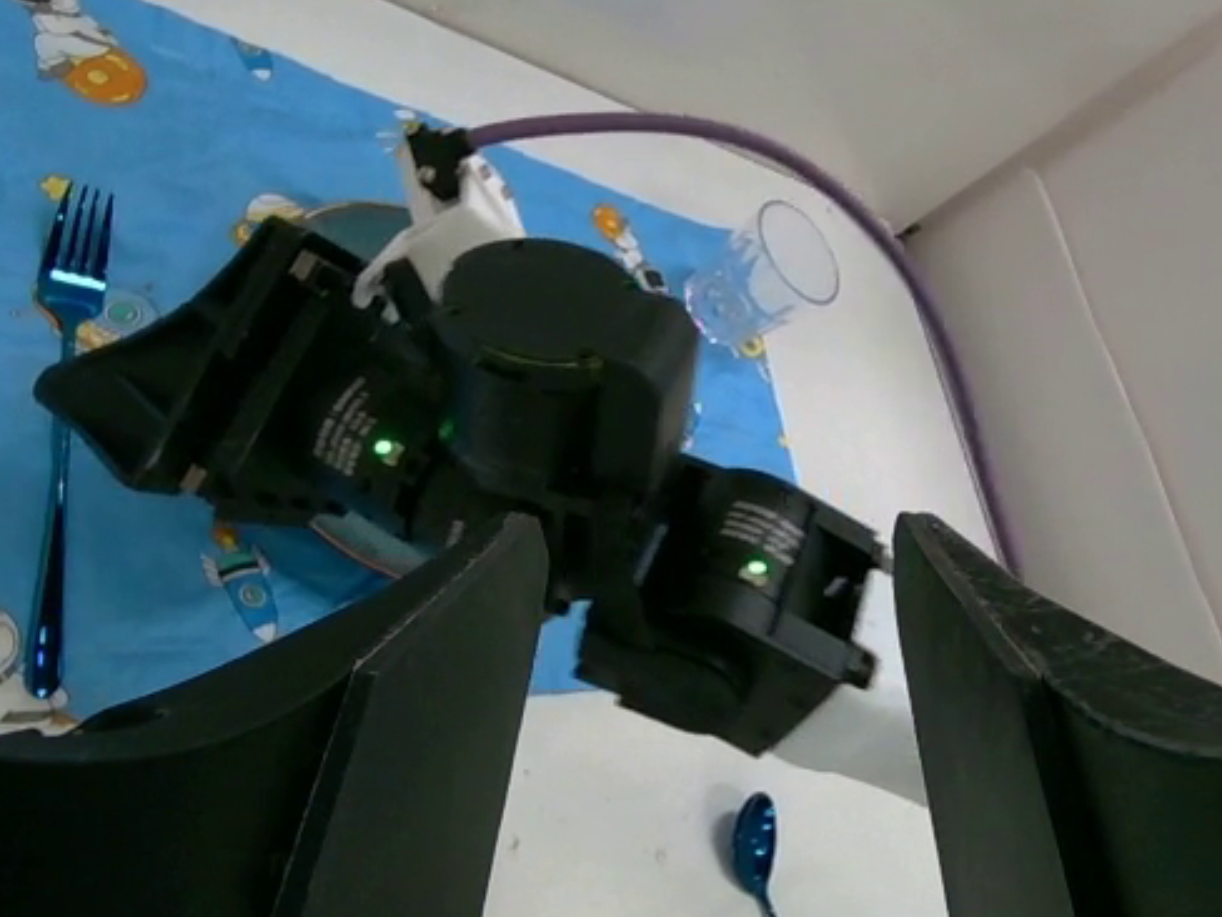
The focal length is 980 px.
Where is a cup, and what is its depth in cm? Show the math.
Position in the image: (775, 271)
Opposite edges: (736, 232), (782, 324)
Span in pixels = √((782 - 736)² + (324 - 232)²) = 103 px
Real span ≈ 7.3 cm
Distance = focal length · real span / span in pixels = 980 · 7.3 / 103 = 69.5 cm
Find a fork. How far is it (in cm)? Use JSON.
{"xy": [73, 269], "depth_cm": 41.3}
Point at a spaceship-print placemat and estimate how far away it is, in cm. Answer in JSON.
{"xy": [78, 83], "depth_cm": 45.1}
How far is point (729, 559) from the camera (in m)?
0.302
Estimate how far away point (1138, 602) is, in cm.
89.1
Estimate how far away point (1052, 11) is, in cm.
80.8
